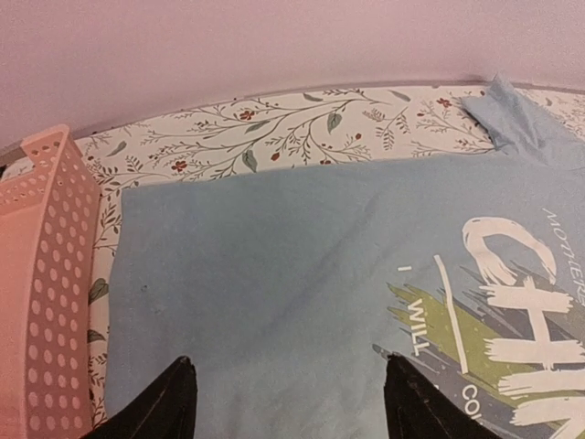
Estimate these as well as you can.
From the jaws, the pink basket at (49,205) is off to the left as seen in the photo.
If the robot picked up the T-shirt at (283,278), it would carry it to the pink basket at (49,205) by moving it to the left in the frame.
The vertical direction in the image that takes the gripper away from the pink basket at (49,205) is down.
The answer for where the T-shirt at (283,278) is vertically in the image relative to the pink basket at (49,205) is down.
